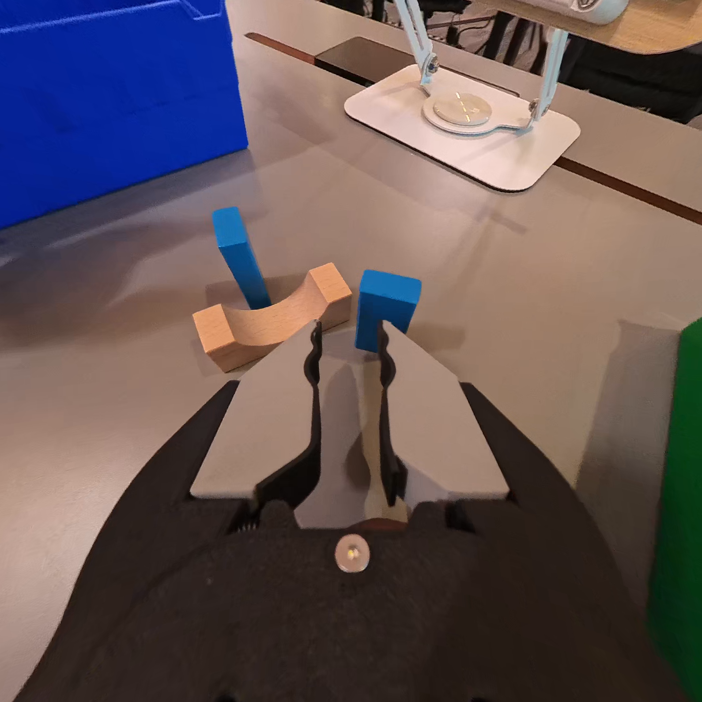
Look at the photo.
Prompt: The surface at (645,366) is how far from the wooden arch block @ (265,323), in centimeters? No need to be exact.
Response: ~25 centimeters

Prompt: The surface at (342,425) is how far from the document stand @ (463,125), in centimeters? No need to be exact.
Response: ~34 centimeters

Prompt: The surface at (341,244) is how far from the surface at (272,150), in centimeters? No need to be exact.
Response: ~15 centimeters

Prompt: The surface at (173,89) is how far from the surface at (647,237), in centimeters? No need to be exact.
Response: ~40 centimeters

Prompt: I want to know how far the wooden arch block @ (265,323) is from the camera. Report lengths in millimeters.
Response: Somewhere near 189 millimeters.

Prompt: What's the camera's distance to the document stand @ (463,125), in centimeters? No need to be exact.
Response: Roughly 31 centimeters from the viewpoint.

